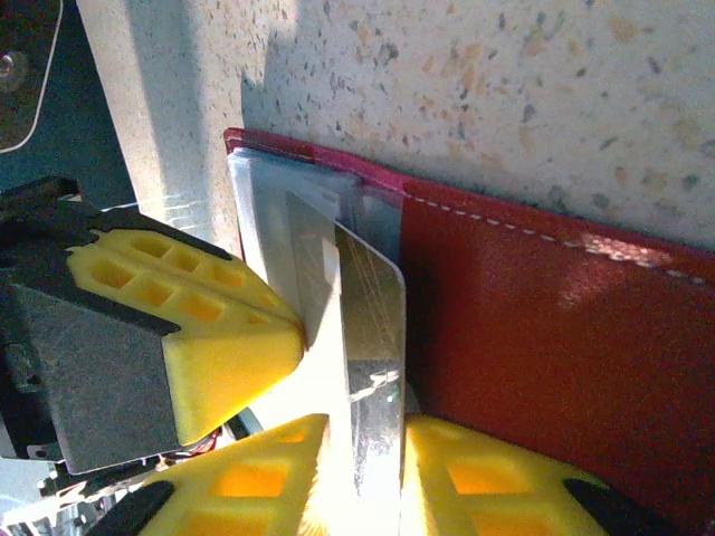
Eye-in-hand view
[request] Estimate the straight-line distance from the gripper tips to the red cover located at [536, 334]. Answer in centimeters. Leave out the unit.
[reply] 4.5
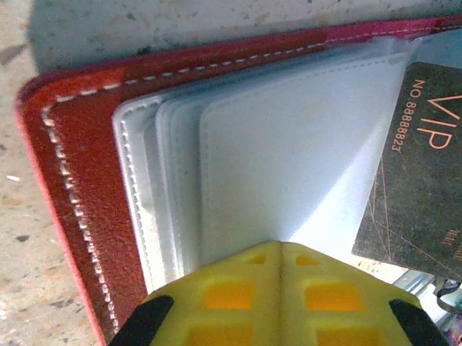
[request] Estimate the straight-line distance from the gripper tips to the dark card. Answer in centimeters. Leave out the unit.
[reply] 5.9
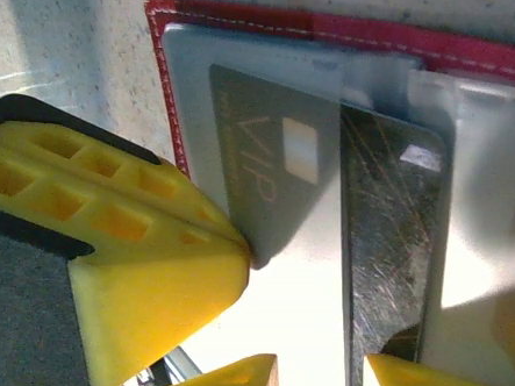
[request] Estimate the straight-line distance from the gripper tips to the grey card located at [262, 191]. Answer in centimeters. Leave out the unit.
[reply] 4.1
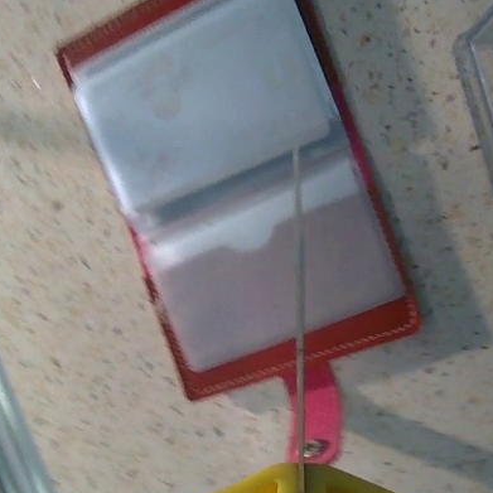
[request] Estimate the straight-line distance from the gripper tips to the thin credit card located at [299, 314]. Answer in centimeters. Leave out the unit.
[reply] 10.5
